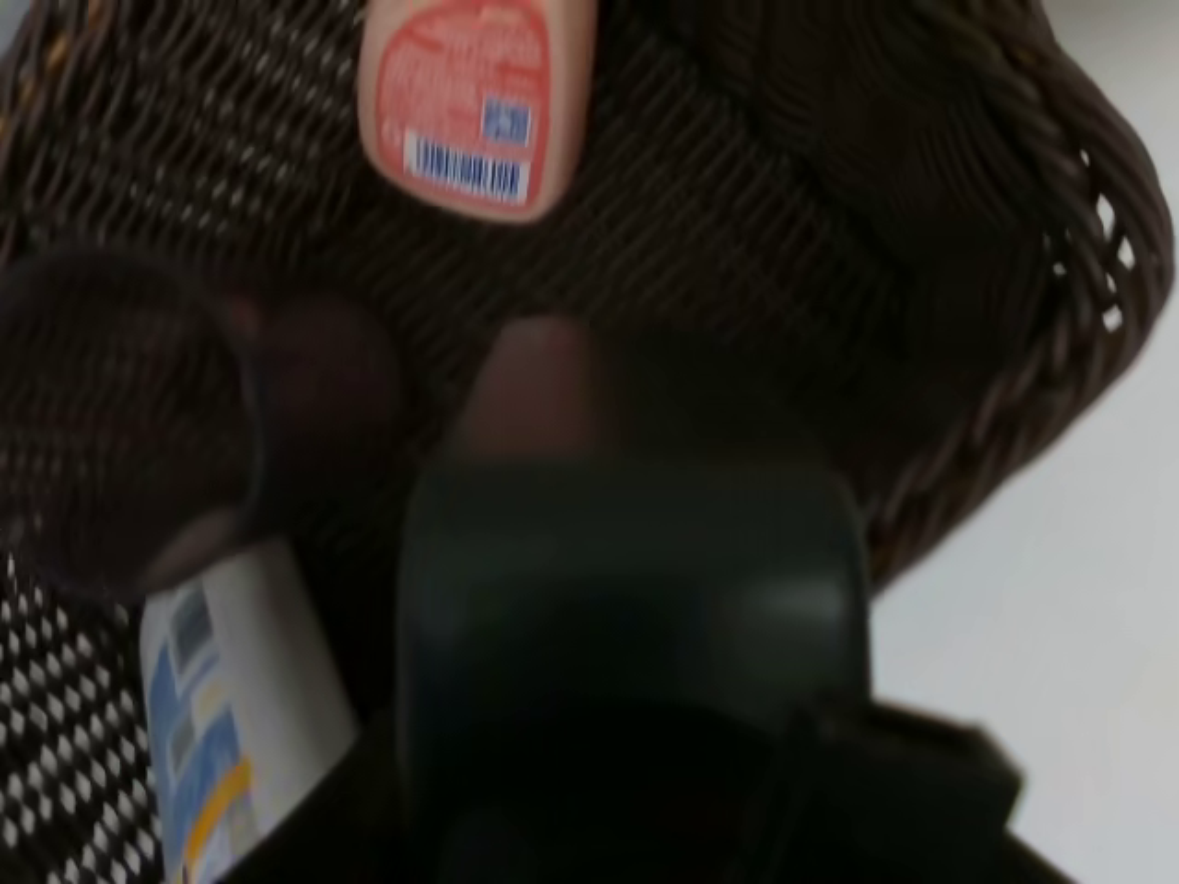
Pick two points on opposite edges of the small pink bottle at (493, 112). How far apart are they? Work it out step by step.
True span ≈ 5.4 cm
Edges: (358, 112), (586, 112)
Apparent span = 586 − 358 = 228 px
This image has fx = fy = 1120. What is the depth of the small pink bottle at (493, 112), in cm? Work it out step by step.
Depth = focal length × true span / apparent span = 1120 × 5.4 / 228 = 26.5 cm
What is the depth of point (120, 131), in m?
0.255
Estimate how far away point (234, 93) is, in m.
0.267
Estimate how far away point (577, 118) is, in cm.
25.9
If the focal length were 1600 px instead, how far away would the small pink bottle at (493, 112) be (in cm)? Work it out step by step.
Depth = focal length × true span / apparent span = 1600 × 5.4 / 228 = 37.9 cm
